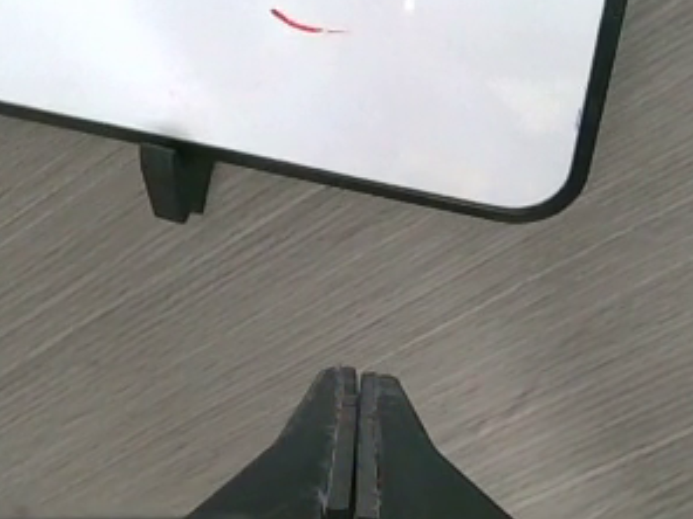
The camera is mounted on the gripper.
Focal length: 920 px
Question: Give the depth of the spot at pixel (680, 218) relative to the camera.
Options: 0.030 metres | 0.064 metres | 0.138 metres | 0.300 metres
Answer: 0.300 metres

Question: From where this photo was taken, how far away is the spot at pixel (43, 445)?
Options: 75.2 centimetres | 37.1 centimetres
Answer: 37.1 centimetres

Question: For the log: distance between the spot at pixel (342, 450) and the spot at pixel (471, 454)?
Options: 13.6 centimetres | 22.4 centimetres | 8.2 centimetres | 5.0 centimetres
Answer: 22.4 centimetres

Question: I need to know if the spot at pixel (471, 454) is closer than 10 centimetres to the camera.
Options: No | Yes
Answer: No

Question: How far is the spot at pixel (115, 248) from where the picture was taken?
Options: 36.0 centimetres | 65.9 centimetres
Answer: 36.0 centimetres

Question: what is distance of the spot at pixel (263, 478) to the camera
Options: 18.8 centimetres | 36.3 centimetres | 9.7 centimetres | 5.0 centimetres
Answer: 9.7 centimetres

